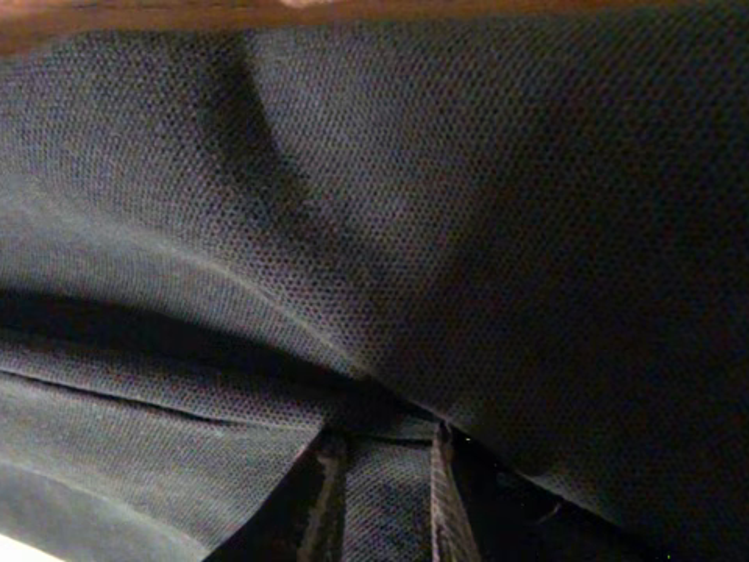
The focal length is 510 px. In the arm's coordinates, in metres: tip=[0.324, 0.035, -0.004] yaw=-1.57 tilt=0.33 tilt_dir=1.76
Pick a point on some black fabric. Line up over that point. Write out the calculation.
Black fabric: pixel (532, 219)
Where the gripper would land: (390, 464)
Offset right in the picture ≈ 0.019 m
Offset up in the picture ≈ 0.051 m
Picture right, in the arm's axes = (cos(yaw), sin(yaw)) = (cos(-1.57), sin(-1.57)) = (0.001, -1.000)
Picture up, in the arm's axes = (-sin(yaw), cos(yaw)) = (1.000, 0.001)
Move = offset right · picture right + offset up · picture up = 0.019 · (0.001, -1.000) + 0.051 · (1.000, 0.001) = (0.051, -0.019) m
New position = tip + move = (0.324, 0.035) + (0.051, -0.019) = (0.375, 0.016) m
Length of the move = √(0.051² + (-0.019)²) = 0.054 m
Lined up already (within 0.02 m)? 0.054 ≥ 0.02, so no
